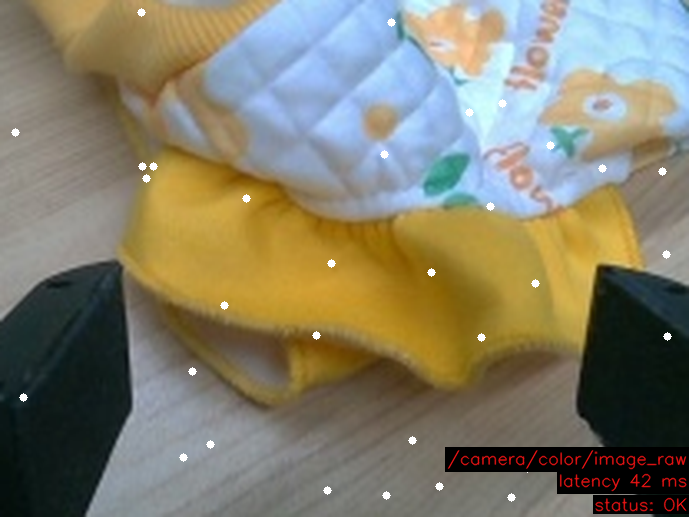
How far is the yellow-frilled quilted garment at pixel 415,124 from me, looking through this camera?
5.4 inches
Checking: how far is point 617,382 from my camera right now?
3.4 inches
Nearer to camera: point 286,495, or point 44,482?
point 44,482
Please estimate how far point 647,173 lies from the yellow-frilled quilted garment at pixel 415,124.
3.1 inches
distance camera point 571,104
6.3 inches
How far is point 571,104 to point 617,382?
3.5 inches
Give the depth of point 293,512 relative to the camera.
5.1 inches
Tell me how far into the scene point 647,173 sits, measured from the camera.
7.3 inches
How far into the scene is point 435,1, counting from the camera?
7.7 inches
